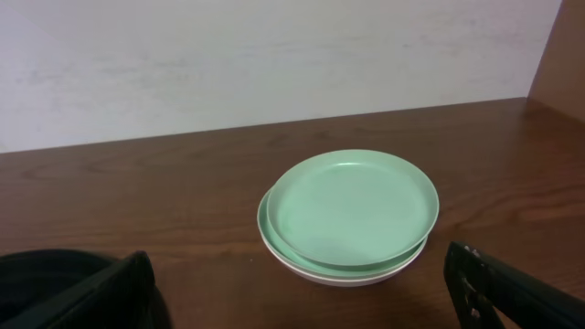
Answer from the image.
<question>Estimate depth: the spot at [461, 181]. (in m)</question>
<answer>Roughly 0.400 m.</answer>
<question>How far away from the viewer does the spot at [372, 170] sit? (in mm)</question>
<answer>Its depth is about 387 mm.</answer>
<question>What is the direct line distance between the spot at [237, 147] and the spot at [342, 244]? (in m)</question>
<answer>Around 0.294 m.</answer>
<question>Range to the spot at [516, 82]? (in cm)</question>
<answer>60.2 cm from the camera.</answer>
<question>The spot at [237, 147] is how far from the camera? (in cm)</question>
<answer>About 53.8 cm.</answer>
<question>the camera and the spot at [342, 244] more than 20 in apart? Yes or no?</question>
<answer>no</answer>
